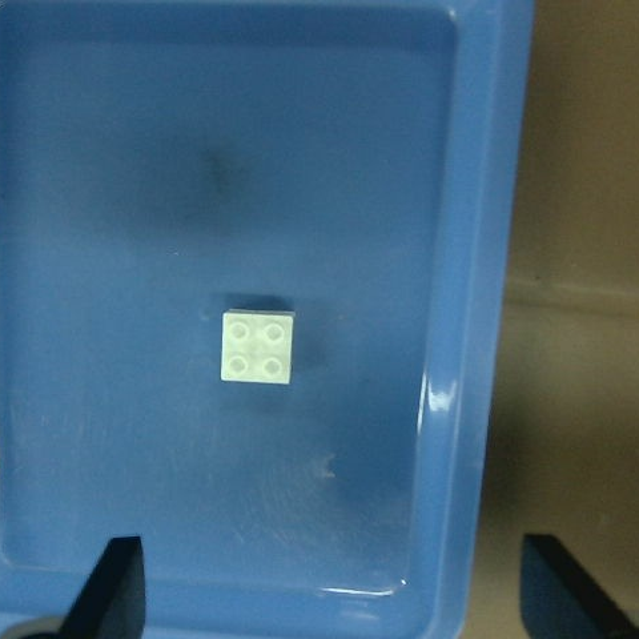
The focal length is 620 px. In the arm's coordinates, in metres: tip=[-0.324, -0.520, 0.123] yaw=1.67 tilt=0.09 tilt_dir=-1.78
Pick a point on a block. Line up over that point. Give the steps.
Block: pixel (254, 336)
Spot straight below the gripper: (338, 412)
Offset right in the image ≈ -0.037 m
Offset up in the image ≈ 0.041 m
Image right, in the arm's axes = (cos(yaw), sin(yaw)) = (cos(1.67), sin(1.67)) = (-0.099, 0.995)
Image up, in the arm's axes = (-sin(yaw), cos(yaw)) = (-0.995, -0.099)
Move = offset right × image right + offset up × image up = -0.037 × (-0.099, 0.995) + 0.041 × (-0.995, -0.099) = (-0.037, -0.041) m
Goal = tip + move = (-0.324, -0.520) + (-0.037, -0.041) = (-0.361, -0.561) m
Length of the move = √((-0.037)² + (-0.041)²) = 0.055 m
Lined up before the move (within 0.02 m)? 0.055 ≥ 0.02, so no
